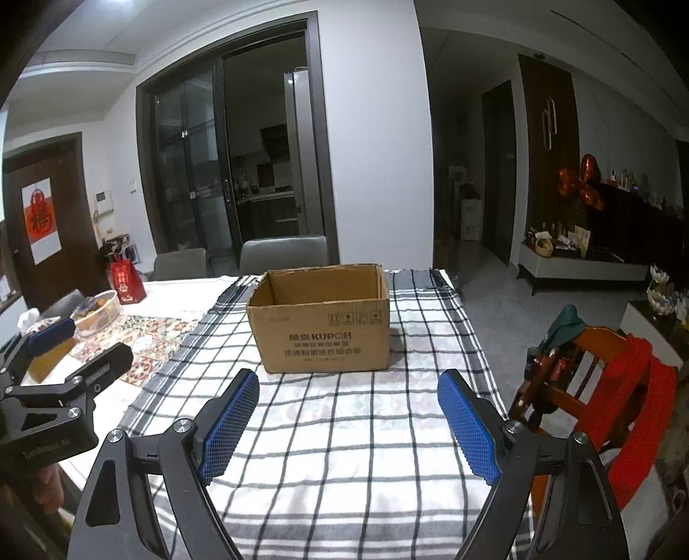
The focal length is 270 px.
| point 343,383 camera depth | 17.7 inches |
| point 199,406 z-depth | 15.8 inches |
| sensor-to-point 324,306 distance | 15.7 inches |
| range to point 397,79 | 43.3 inches |
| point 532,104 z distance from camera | 57.7 inches |
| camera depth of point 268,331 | 16.7 inches |
